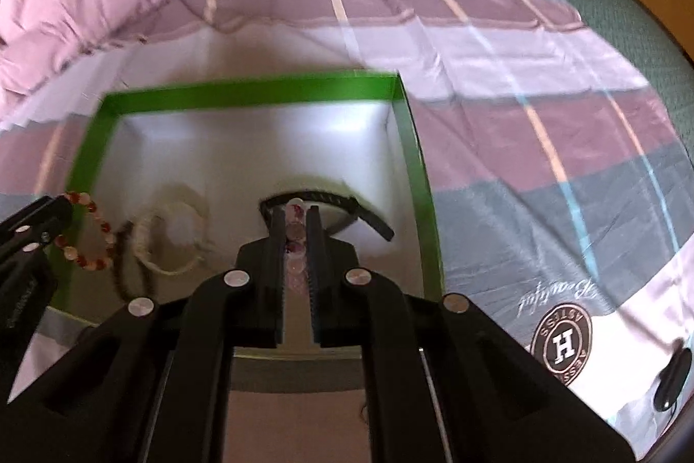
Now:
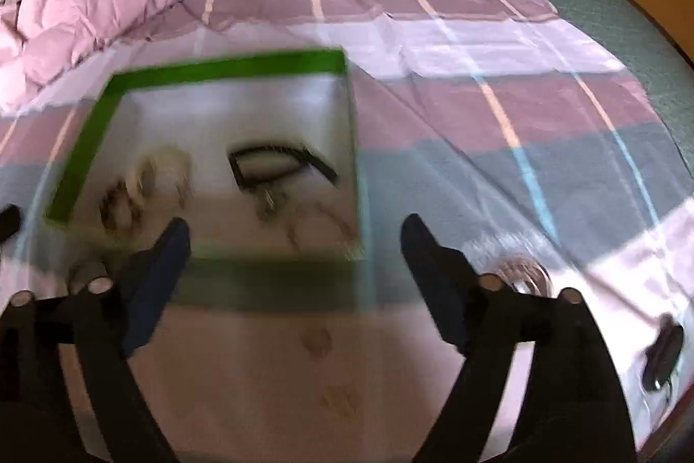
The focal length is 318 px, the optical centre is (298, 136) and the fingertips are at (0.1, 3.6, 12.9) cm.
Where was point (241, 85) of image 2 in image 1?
[266, 111]
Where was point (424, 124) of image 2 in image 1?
[474, 157]
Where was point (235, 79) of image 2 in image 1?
[259, 106]
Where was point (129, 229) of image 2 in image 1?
[142, 292]
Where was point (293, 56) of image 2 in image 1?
[331, 79]
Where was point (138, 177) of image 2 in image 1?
[145, 230]
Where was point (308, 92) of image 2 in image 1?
[349, 121]
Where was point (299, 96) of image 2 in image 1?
[338, 125]
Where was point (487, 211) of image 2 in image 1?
[542, 257]
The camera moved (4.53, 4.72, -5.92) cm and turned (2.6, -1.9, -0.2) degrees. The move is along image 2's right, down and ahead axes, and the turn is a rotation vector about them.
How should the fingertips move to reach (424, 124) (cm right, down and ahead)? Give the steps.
Same point in image 1: (474, 157)
Lens distortion: too large to triangulate
Depth by eye ≈ 30.9 cm
Right of the camera ≈ 13.0 cm
Down from the camera ≈ -1.2 cm
From the fingertips = (right, down, depth) − fingertips = (13.0, -1.2, 30.9) − (0.1, 3.6, 12.9) = (12.9, -4.8, 18.0) cm
Between the fingers? no
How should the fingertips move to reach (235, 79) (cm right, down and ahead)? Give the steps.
Same point in image 1: (259, 106)
Lens distortion: small
Corrected for the turn = (259, 106) rotated by (-2.6, 1.9, 0.2) degrees = (270, 120)
Disparity in y = 120 − 79 = 41 px
Pixels from centre = 120 − 136 = -16 px
Depth = (focal length × move down − pixels from centre × move ahead) ÷ disparity = (318 × 4.72 − (-16) × (-5.92)) ÷ 41 = (1500.96 − 94.72) ÷ 41 = 1406.24 ÷ 41 = 34.3 cm
Right of the camera = (x − centre x) × depth ÷ focal length = (235 − 298) × 34.3 ÷ 318 = -6.8 cm
Down from the camera = (y − centre y) × depth ÷ focal length = (79 − 136) × 34.3 ÷ 318 = -6.1 cm
From the fingertips = (right, down, depth) − fingertips = (-6.8, -6.1, 34.3) − (0.1, 3.6, 12.9) = (-6.9, -9.7, 21.4) cm
Between the fingers? no
